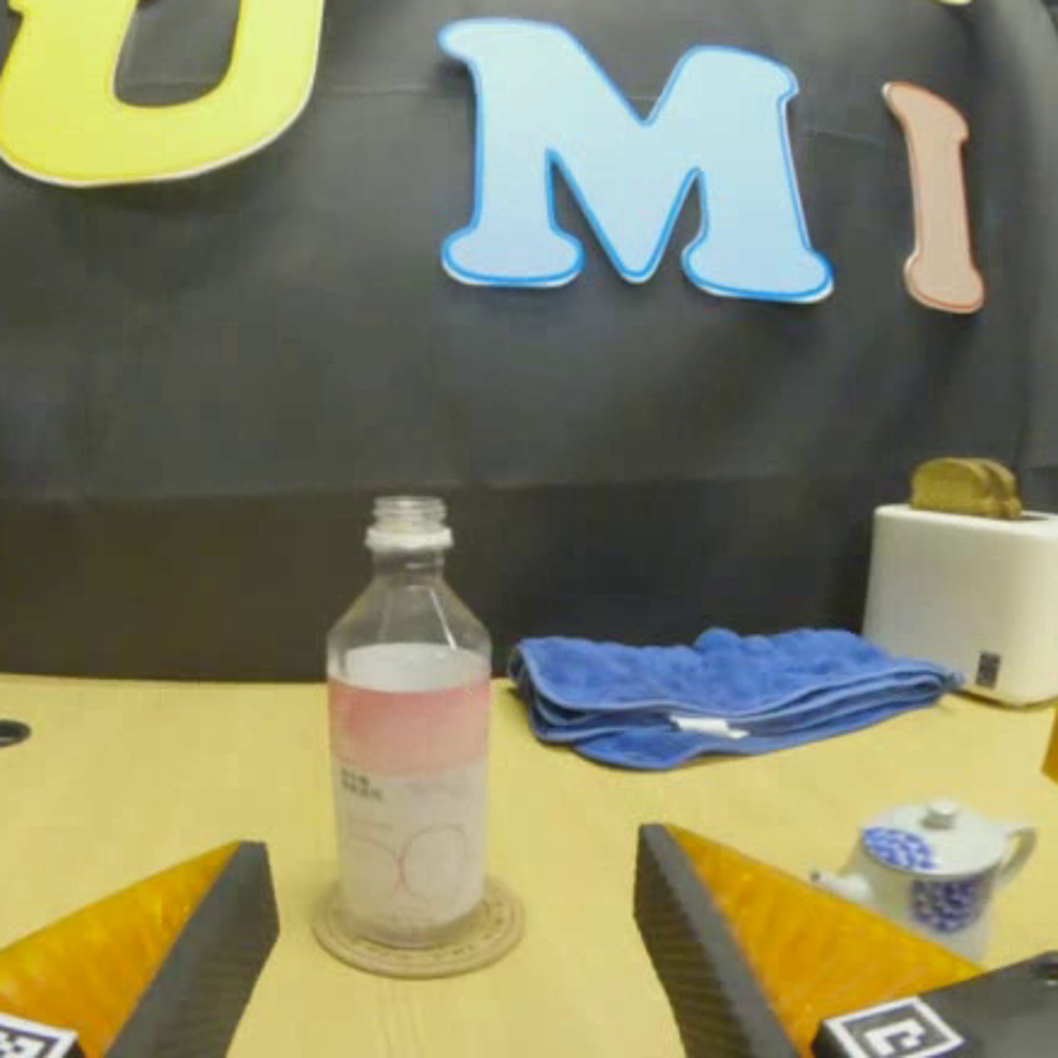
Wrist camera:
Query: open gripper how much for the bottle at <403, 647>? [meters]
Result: 0.058 m.
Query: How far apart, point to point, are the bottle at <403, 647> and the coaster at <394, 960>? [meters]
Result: 0.158 m.
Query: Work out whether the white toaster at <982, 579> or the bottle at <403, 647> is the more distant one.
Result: The white toaster.
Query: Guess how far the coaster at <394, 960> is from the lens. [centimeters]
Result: 27.1 cm.
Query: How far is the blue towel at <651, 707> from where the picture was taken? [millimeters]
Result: 508 mm.
